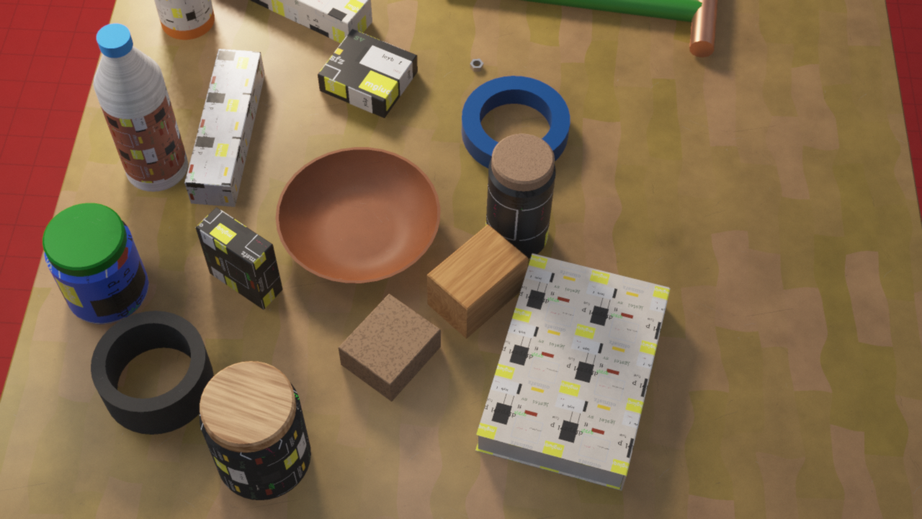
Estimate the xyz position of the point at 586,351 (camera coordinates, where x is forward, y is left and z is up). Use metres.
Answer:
(1.129, -0.115, -0.084)

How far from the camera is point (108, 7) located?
7.398ft

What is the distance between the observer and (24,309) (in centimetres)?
191.6

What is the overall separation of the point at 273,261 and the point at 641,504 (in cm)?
40.2

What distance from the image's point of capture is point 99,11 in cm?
224.9

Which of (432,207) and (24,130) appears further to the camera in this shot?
(24,130)

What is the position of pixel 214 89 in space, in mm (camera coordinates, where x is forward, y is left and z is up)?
(1286, 257, 178)

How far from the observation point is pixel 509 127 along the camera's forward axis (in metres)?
1.31

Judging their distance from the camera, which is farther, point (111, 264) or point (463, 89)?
point (463, 89)

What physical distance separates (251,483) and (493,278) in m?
0.29

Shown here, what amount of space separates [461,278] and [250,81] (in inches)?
13.25

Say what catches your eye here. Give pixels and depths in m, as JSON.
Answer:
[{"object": "jar", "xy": [255, 430], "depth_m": 0.996}]

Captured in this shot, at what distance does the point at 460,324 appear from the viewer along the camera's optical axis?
3.808ft

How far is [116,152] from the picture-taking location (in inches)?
50.69

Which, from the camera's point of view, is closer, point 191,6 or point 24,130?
point 191,6

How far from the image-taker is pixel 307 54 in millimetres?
1362

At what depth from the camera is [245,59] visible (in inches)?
51.51

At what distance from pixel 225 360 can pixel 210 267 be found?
97mm
